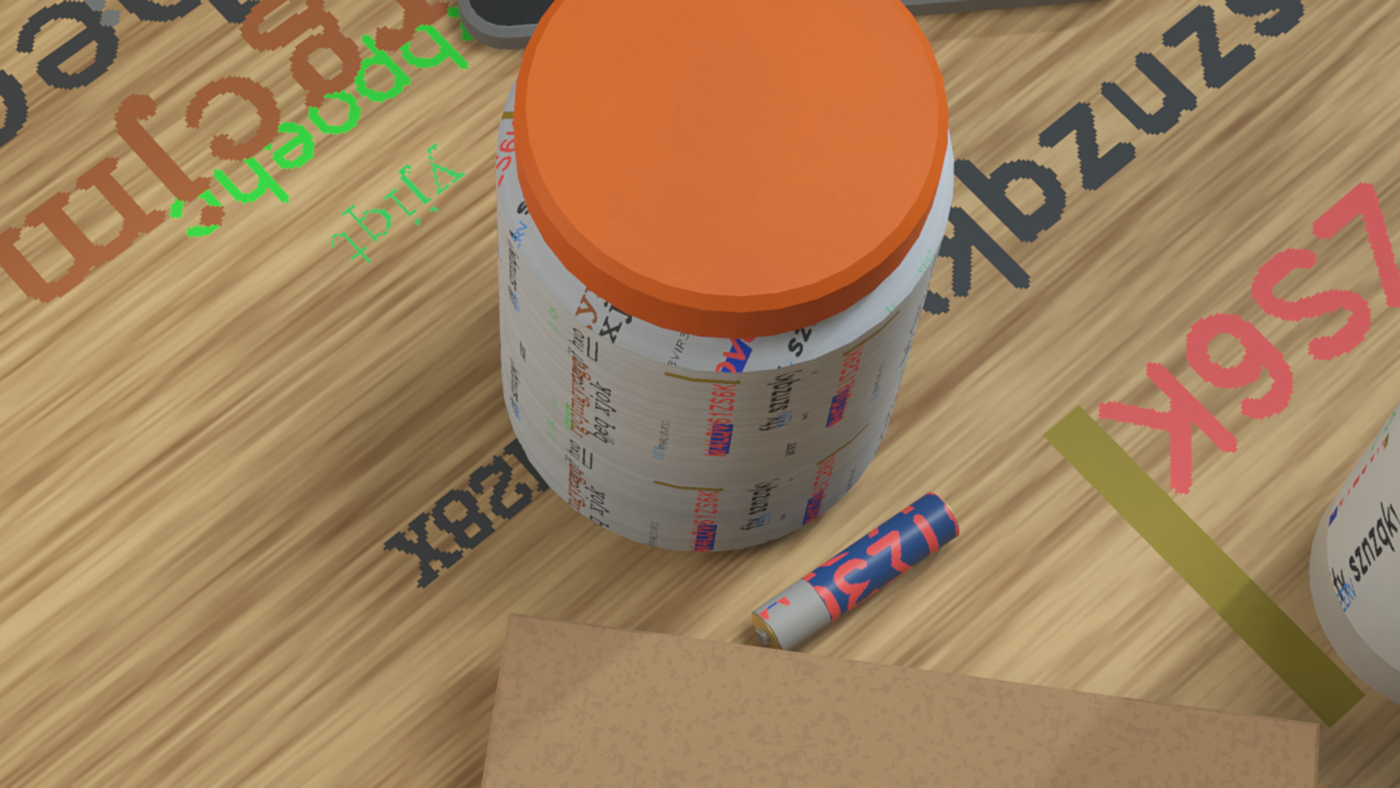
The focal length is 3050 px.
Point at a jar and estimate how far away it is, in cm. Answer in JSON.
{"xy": [715, 255], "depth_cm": 50.0}
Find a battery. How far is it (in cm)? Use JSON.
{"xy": [855, 573], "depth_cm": 59.3}
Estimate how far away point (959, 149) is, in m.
0.641
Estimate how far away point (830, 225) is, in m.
0.503
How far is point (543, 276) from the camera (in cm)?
51.8
